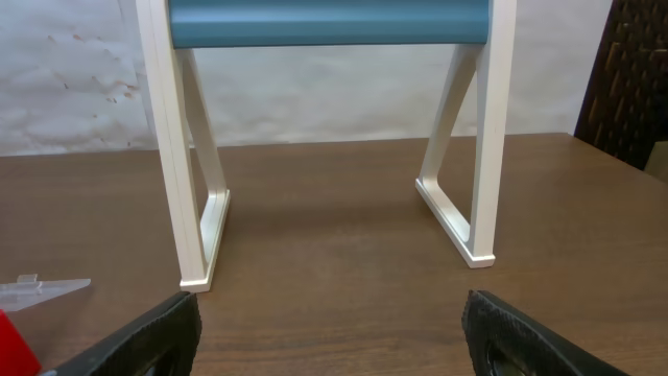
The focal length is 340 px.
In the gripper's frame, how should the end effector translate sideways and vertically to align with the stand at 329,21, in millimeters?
Left: 7 millimeters and up: 63 millimeters.
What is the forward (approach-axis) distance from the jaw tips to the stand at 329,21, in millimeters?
About 233 millimeters.
